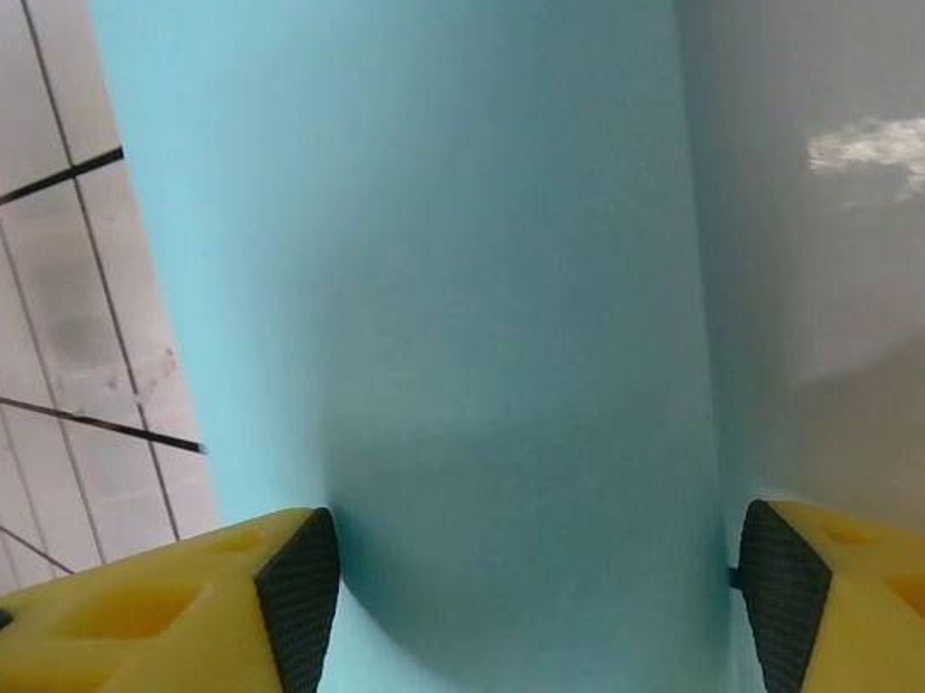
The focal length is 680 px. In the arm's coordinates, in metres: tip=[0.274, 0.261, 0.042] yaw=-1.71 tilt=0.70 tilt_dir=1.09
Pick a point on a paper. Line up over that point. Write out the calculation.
Paper: pixel (423, 217)
Going straight down, the gripper lands at: (565, 518)
Gap right in the image ≈ -0.018 m
Gap up in the image ≈ 0.043 m
Image right, in the arm's axes = (cos(yaw), sin(yaw)) = (cos(-1.71), sin(-1.71)) = (-0.139, -0.990)
Image up, in the arm's axes = (-sin(yaw), cos(yaw)) = (0.990, -0.139)
Move = gap right × image right + gap up × image up = -0.018 × (-0.139, -0.990) + 0.043 × (0.990, -0.139) = (0.045, 0.012) m
Goal = tip + move = (0.274, 0.261) + (0.045, 0.012) = (0.319, 0.273) m
Length of the move = √(0.045² + 0.012²) = 0.047 m
Already lined up (within 0.02 m)? 0.047 ≥ 0.02, so no
